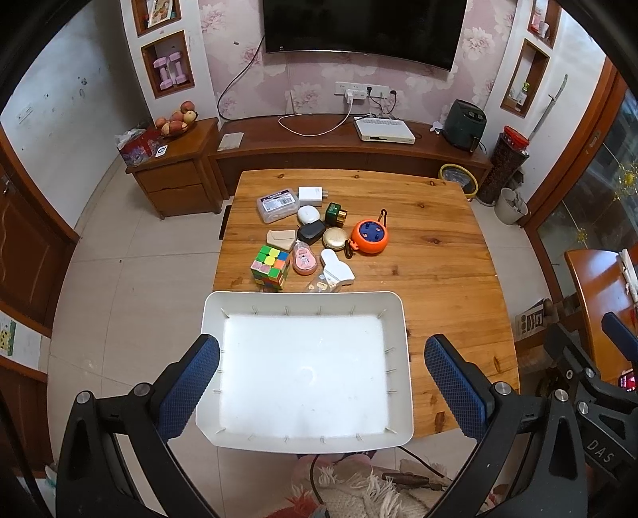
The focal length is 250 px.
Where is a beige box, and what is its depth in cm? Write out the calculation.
Position in the image: (281, 238)
Edges: (266, 241), (296, 241)
Size in the image = 296 - 266 = 30 px
Actual size ≈ 6.1 cm
Distance = focal length × actual size / size in the image = 250 × 6.1 / 30 = 50.8 cm
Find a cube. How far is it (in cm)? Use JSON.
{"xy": [270, 265], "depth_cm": 42.6}
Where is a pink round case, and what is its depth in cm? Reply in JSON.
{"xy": [304, 259], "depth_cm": 47.4}
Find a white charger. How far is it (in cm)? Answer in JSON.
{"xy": [310, 195], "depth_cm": 54.6}
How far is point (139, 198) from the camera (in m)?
1.474
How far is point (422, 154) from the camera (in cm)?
118.6
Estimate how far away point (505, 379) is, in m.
0.367
